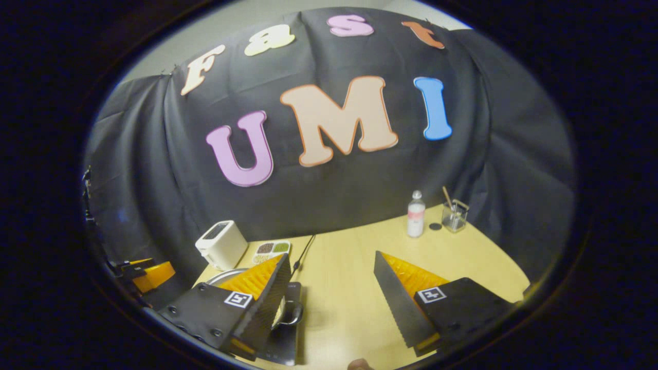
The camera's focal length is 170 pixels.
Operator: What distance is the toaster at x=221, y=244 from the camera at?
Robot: 516 millimeters.
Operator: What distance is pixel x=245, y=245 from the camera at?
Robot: 680 millimeters.
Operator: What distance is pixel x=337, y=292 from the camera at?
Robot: 386 millimeters.
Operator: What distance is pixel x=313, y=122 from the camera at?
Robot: 508 millimeters.
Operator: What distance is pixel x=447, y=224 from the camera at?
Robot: 503 millimeters.
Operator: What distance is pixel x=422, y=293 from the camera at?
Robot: 62 millimeters.
